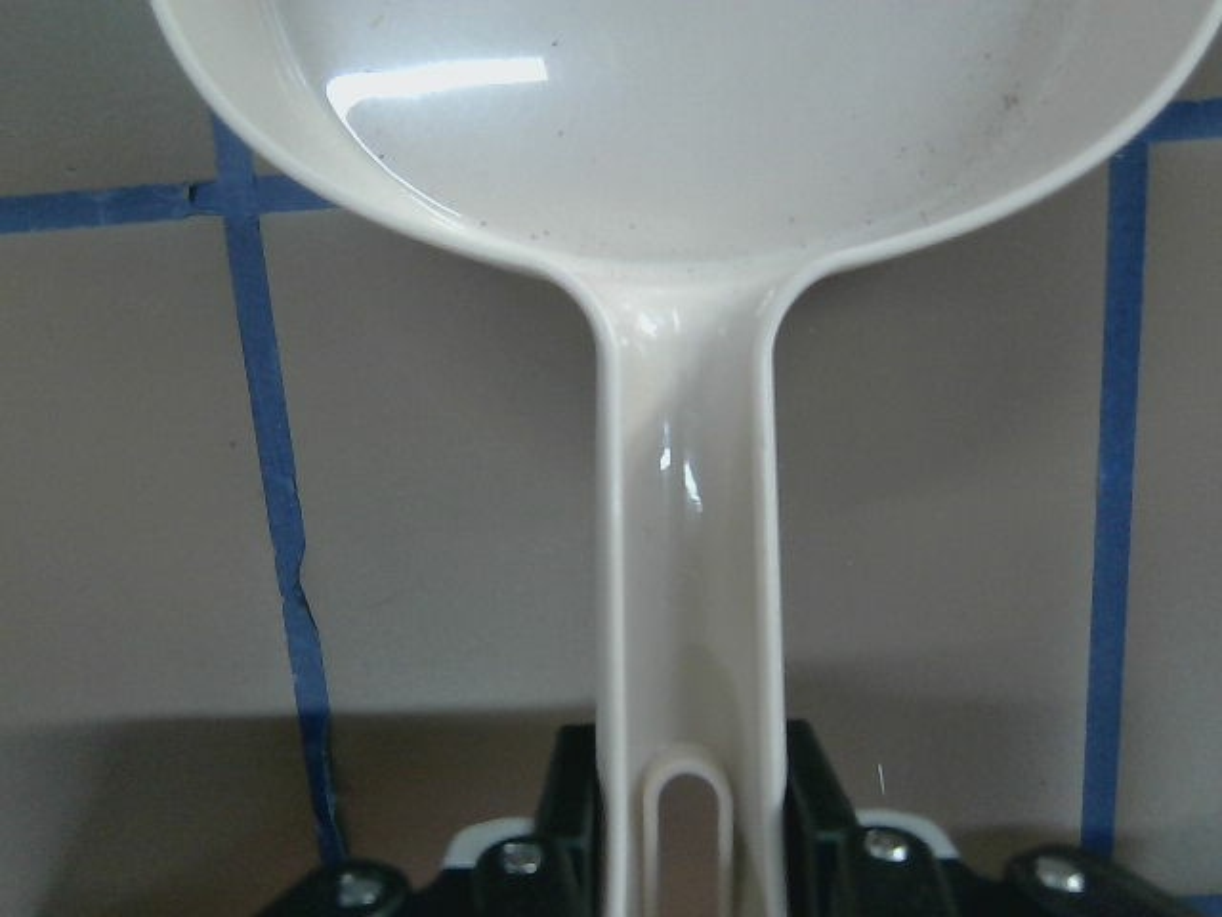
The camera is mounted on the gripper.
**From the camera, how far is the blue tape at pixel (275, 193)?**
243 mm

